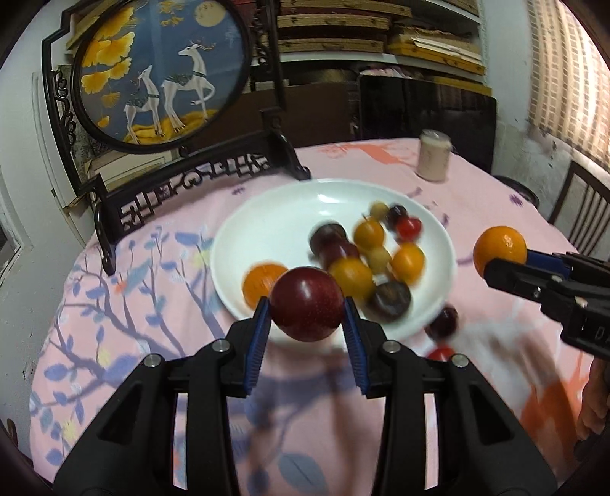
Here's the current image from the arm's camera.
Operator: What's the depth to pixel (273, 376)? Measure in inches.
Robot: about 6.4 in
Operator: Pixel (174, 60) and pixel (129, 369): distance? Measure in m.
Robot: about 0.411 m
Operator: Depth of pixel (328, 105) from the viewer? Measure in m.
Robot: about 0.974 m
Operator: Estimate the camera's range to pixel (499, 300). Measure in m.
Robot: about 0.183 m
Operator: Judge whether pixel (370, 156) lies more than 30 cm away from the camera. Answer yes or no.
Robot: yes
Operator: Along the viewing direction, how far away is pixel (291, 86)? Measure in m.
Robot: about 0.904 m
